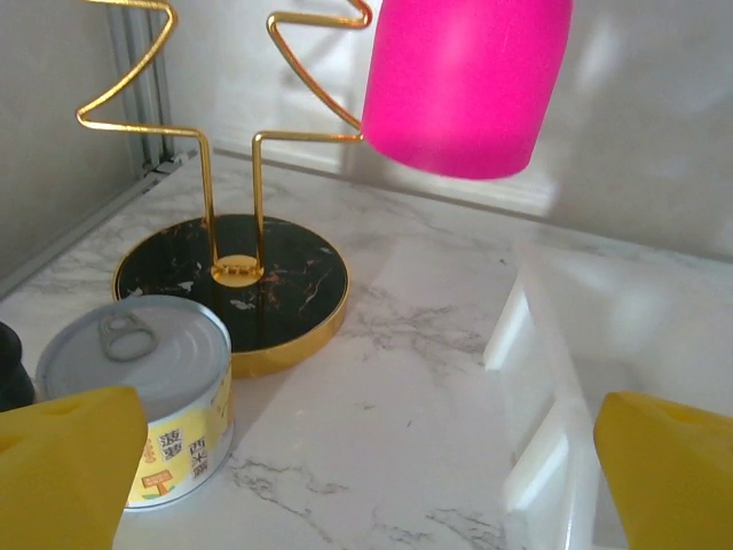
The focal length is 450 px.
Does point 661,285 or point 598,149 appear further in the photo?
point 598,149

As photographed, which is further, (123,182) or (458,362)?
(123,182)

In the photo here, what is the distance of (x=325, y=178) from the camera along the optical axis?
19.01 inches

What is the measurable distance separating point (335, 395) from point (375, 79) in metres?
0.171

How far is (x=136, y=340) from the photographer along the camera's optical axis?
19.6 centimetres

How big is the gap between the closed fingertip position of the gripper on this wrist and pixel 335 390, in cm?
17.5

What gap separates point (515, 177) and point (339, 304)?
27.1 cm

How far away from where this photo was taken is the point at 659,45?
14.56 inches

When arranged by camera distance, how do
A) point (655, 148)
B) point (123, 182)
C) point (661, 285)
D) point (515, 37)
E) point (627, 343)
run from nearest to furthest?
point (515, 37)
point (661, 285)
point (627, 343)
point (655, 148)
point (123, 182)

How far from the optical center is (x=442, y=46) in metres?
0.171

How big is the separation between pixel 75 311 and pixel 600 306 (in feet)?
1.109

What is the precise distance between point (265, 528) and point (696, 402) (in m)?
0.246

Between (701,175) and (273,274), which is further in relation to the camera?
(701,175)

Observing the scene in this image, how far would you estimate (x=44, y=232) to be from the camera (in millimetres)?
372

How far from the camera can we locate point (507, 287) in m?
0.372

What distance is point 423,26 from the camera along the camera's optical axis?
174mm

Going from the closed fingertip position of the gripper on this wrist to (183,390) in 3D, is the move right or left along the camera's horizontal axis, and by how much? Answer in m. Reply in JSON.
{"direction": "left", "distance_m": 0.075}

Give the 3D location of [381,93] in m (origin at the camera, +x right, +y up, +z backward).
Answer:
(0.007, 0.077, -0.193)

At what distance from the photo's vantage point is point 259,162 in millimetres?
262

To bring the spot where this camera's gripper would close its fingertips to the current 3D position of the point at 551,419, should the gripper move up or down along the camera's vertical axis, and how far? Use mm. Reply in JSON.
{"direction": "down", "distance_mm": 32}

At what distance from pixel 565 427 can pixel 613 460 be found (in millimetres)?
95

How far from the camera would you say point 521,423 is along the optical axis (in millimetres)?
245

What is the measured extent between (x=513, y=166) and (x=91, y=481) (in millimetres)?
180

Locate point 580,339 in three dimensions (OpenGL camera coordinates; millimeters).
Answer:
(147, -46, -305)

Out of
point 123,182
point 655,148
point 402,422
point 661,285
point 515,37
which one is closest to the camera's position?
point 515,37

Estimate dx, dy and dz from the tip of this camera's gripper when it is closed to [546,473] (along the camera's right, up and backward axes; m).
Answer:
(0.078, -0.057, -0.097)

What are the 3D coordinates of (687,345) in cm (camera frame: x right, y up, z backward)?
(19.4, -4.4, -26.7)
